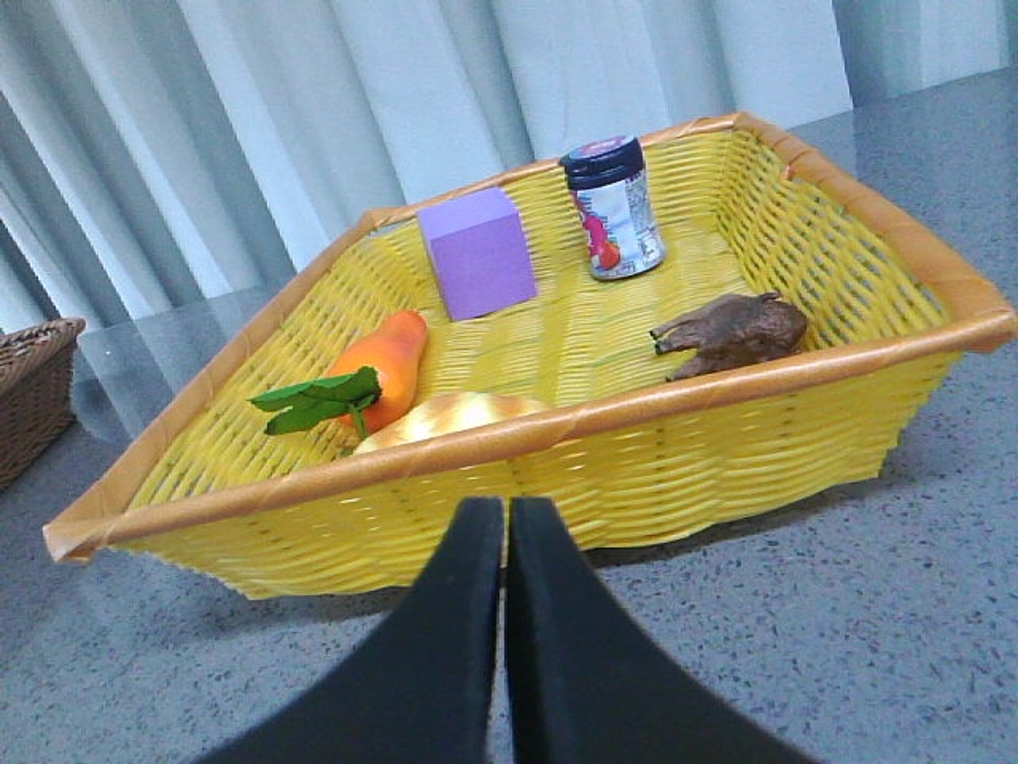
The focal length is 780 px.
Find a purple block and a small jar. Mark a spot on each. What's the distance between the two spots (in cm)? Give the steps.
Purple block: at (474, 239), depth ≈ 47.0 cm
Small jar: at (606, 171), depth ≈ 45.1 cm
Gap in the image plane ≈ 8.5 cm
Depth gap = 47.0 - 45.1 = 1.9 cm
Distance = √(gap in the image plane² + depth gap²) = √(8.5² + 1.9²) = 8.7 cm
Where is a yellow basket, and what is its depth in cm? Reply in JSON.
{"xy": [644, 460], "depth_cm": 22.7}
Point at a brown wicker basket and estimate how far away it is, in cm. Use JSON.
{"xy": [37, 370], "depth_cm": 51.6}
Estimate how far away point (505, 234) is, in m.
0.473
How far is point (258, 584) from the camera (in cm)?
26.7
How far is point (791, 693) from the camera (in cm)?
20.7
